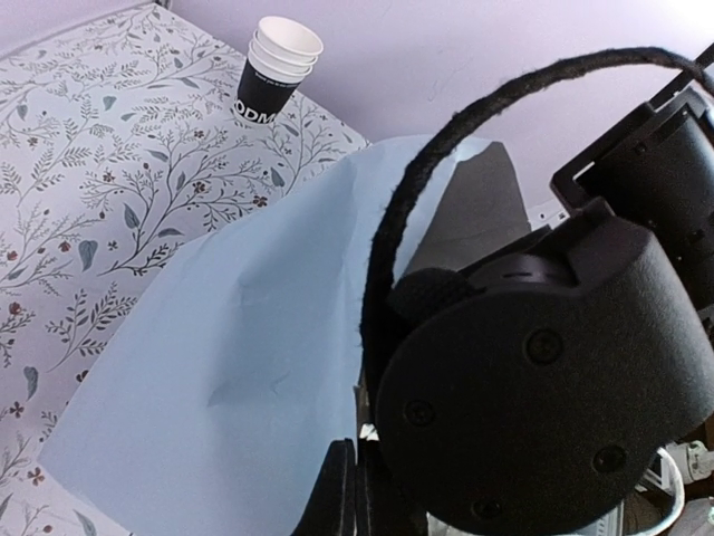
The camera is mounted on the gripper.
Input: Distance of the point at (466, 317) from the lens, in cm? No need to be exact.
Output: 6 centimeters
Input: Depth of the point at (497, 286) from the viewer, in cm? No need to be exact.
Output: 6 centimeters
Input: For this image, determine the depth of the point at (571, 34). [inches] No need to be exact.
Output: 18 inches
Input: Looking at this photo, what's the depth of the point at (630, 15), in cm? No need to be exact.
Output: 38 centimeters
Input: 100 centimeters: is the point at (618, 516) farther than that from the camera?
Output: nope
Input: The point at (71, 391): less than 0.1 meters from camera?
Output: nope
